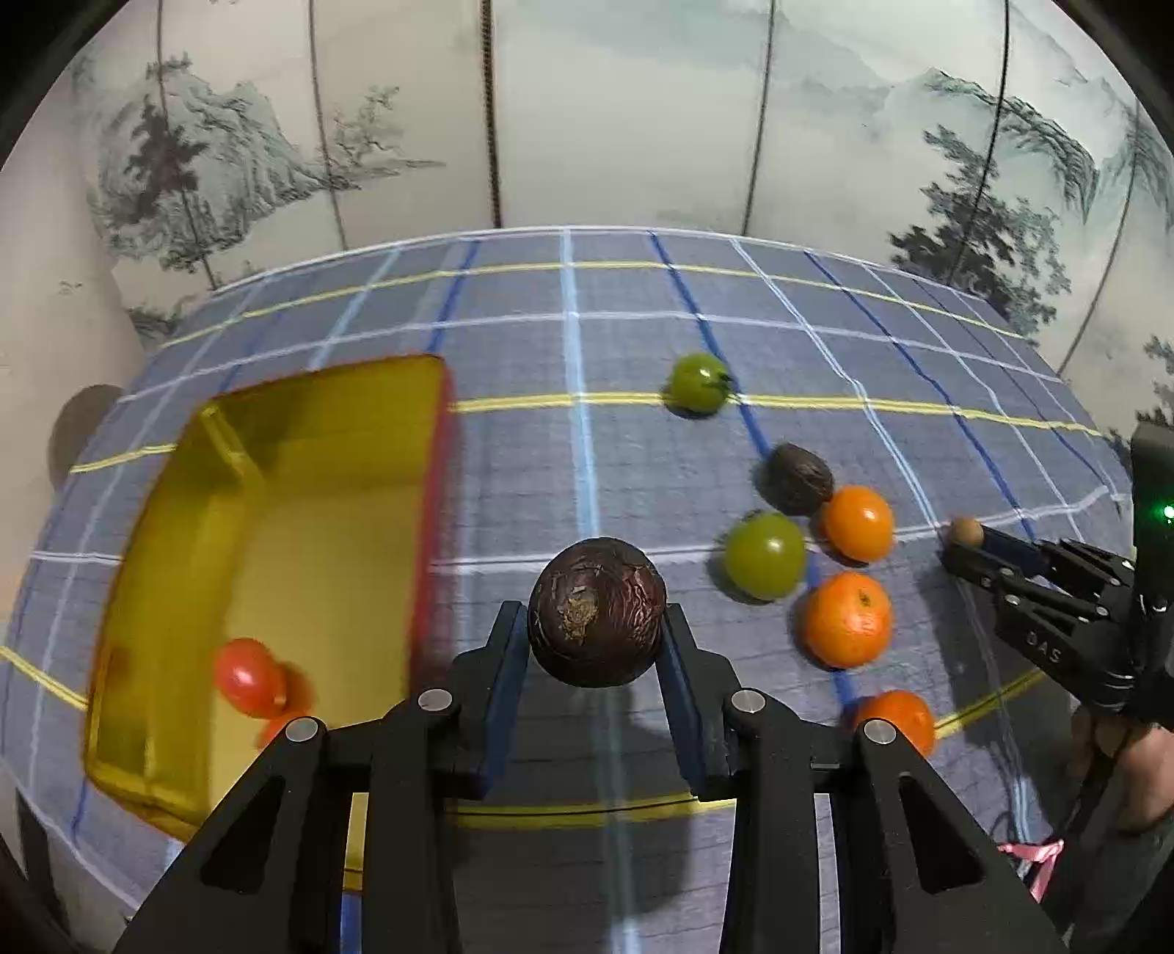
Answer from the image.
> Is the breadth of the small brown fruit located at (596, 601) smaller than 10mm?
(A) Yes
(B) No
(B)
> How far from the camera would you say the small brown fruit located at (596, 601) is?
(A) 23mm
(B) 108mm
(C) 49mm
(B)
